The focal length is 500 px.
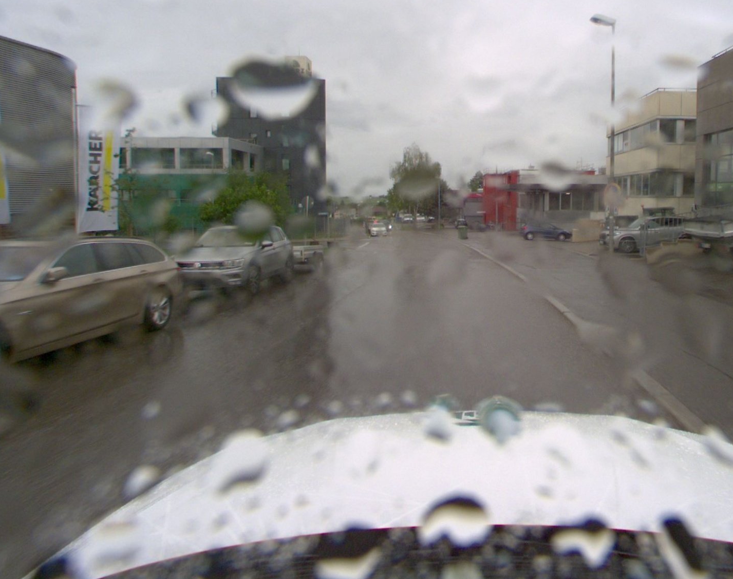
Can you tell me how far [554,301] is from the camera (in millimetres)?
9111

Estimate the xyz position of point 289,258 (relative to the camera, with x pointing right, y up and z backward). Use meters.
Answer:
(-2.00, 0.92, -14.78)

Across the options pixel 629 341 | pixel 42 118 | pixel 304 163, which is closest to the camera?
pixel 629 341

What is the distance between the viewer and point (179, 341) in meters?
11.3

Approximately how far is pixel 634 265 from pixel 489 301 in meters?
7.61

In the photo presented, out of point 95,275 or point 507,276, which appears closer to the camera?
point 95,275

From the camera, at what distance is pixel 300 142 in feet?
228

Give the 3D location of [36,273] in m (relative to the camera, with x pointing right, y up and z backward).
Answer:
(-3.60, 0.25, -6.54)

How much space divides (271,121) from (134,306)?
66.6 m

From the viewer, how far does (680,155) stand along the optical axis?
26655 mm

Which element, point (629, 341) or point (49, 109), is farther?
point (49, 109)

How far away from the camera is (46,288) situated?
655cm

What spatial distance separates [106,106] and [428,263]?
1181 centimetres

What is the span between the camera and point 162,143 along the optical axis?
6146cm

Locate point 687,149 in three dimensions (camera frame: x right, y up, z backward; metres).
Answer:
(19.64, 8.32, -26.52)

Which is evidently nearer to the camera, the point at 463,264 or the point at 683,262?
the point at 683,262

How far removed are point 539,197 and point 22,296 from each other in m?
52.8

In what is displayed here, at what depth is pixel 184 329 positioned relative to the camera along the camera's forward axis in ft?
38.0

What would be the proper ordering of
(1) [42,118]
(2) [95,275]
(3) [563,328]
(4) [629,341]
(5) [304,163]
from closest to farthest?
1. (4) [629,341]
2. (3) [563,328]
3. (2) [95,275]
4. (1) [42,118]
5. (5) [304,163]

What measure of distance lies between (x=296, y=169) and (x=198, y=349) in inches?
2409

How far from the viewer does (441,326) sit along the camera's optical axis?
7518mm

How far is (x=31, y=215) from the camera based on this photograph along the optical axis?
59.7 feet

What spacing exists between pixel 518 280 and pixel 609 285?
238cm
